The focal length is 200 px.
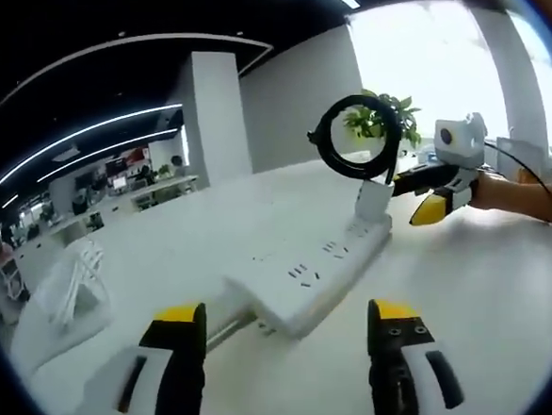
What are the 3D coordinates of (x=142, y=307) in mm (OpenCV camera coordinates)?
(-148, 109, 162)

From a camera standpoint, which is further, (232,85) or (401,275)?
(232,85)

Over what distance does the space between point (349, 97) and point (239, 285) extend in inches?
8.55

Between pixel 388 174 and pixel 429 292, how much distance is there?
134 millimetres

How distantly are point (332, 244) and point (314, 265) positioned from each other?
0.120 ft

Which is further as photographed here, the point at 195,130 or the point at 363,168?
the point at 195,130

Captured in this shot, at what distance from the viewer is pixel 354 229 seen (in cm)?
21.0

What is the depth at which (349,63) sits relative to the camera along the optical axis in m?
1.869

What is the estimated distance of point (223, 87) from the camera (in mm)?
2523

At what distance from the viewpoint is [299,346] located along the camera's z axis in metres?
0.116

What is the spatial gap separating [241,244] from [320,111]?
256.9 cm

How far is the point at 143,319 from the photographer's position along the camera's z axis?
146 mm

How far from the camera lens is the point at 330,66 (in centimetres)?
204.9

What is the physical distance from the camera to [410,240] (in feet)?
0.696

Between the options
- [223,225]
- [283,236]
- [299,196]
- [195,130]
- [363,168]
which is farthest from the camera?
[195,130]

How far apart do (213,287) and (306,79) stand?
2.886m

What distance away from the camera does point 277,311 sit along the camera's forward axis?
4.89 inches

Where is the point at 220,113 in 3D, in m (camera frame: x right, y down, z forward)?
(-0.801, -1.348, 2.569)

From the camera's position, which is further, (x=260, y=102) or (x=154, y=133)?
(x=154, y=133)

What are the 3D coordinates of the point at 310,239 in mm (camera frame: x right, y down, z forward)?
(35, 32, 198)

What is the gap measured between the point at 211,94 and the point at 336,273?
2995 millimetres

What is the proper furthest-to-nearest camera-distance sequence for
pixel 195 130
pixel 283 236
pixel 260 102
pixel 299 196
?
pixel 260 102 > pixel 195 130 > pixel 299 196 > pixel 283 236

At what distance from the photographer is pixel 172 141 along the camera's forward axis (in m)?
4.308
